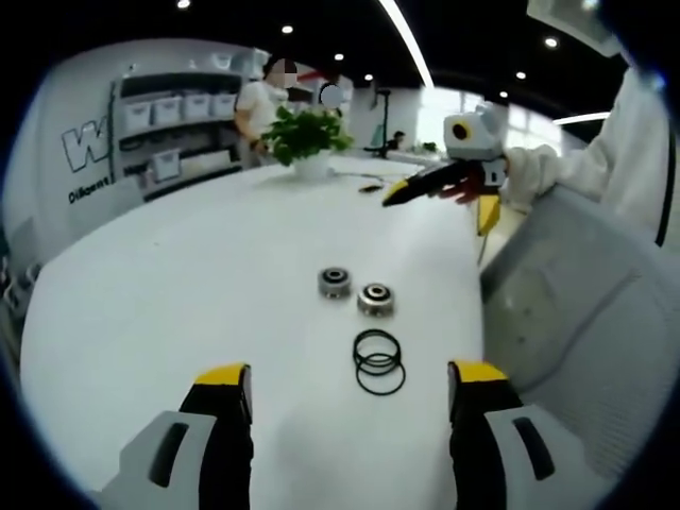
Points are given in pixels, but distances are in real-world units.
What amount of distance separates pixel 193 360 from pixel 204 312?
0.070m

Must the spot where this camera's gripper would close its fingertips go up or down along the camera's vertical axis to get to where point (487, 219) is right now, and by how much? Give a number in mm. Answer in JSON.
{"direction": "up", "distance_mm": 109}

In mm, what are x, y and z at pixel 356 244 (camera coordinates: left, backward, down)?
(-17, -386, -27)

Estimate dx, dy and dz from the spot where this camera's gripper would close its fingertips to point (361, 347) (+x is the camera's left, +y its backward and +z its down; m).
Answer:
(-0.011, -0.090, 0.025)

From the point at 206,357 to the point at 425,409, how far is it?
20.4 cm

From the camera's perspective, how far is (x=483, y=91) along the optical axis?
3120mm

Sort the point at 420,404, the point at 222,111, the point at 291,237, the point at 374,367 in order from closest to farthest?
the point at 420,404 → the point at 374,367 → the point at 291,237 → the point at 222,111

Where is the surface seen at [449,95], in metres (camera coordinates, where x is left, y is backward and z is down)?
(-2.238, -3.517, -3.580)

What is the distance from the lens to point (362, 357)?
194 mm

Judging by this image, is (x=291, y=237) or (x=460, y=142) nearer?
(x=460, y=142)

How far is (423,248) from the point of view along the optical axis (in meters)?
0.388

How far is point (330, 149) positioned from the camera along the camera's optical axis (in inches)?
31.62

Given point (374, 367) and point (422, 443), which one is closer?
point (422, 443)

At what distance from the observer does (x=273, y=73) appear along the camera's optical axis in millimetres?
1190

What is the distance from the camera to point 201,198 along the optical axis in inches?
26.31

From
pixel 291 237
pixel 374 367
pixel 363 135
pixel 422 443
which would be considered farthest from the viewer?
pixel 363 135

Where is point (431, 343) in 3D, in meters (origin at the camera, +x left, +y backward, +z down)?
(-0.088, -0.209, 0.085)

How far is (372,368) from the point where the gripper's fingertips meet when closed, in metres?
0.083

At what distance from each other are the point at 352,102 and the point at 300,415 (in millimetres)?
5674

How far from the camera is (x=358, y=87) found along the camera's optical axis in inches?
162.20

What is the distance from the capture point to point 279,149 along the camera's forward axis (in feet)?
2.497

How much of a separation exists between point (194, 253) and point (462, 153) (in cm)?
45.6

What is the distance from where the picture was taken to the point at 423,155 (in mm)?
3726

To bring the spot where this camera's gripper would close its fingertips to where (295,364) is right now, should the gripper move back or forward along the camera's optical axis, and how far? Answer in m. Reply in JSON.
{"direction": "forward", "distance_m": 0.068}

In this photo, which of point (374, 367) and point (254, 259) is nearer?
point (374, 367)

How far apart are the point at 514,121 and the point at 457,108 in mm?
1337

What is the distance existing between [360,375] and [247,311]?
5.65 inches
